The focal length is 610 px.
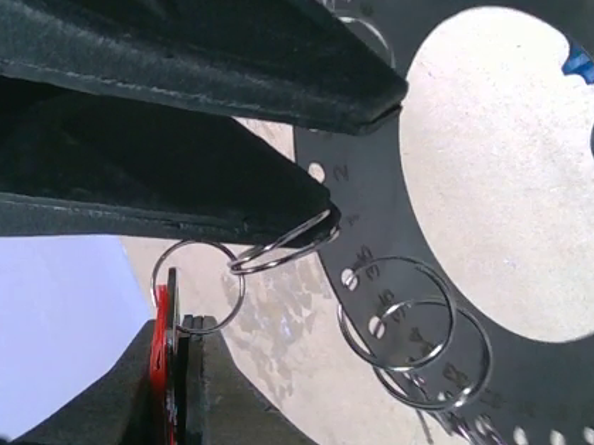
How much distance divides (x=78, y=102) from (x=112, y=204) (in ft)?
0.088

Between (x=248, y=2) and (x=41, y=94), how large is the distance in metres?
0.049

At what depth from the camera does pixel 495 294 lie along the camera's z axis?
0.373m

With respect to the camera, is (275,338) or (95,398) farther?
(275,338)

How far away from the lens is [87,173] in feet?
0.347

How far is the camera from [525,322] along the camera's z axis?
0.364m

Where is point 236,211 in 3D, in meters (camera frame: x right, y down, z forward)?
(-0.011, -0.002, 0.110)

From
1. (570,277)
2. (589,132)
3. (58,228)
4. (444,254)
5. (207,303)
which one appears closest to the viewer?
(58,228)

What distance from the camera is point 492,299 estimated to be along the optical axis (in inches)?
14.78

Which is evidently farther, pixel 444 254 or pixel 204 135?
pixel 444 254

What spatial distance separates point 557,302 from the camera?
0.347 metres

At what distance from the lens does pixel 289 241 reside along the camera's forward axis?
0.114m

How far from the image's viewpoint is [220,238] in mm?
111

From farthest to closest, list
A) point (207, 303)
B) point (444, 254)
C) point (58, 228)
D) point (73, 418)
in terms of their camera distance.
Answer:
1. point (207, 303)
2. point (444, 254)
3. point (58, 228)
4. point (73, 418)

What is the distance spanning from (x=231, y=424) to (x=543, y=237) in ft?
0.973

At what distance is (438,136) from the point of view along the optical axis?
37.3cm

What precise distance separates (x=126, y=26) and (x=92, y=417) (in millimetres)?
54

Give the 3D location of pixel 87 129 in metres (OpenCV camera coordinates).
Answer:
(-0.040, -0.018, 0.112)

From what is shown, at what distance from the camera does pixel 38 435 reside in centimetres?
7.4

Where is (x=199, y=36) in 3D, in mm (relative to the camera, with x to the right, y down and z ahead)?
(-14, -26, 84)

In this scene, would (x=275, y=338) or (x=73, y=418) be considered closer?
(x=73, y=418)

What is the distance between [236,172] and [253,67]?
0.114ft

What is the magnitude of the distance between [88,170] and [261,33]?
0.041 meters
